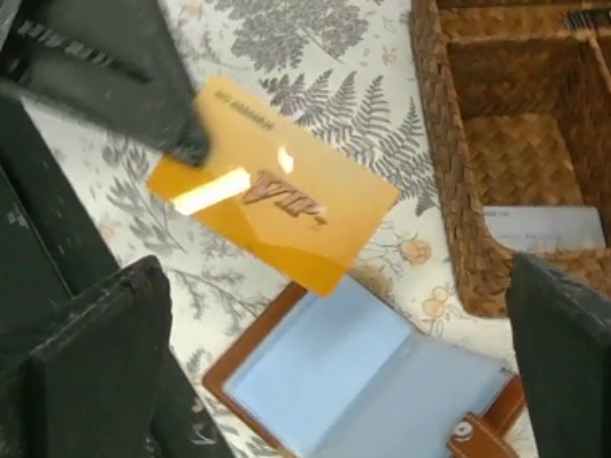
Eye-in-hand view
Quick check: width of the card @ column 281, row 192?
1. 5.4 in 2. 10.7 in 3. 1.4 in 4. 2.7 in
4. 2.7 in
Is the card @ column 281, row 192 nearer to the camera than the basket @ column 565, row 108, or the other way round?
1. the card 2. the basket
1. the card
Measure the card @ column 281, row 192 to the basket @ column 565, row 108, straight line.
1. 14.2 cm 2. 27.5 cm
2. 27.5 cm
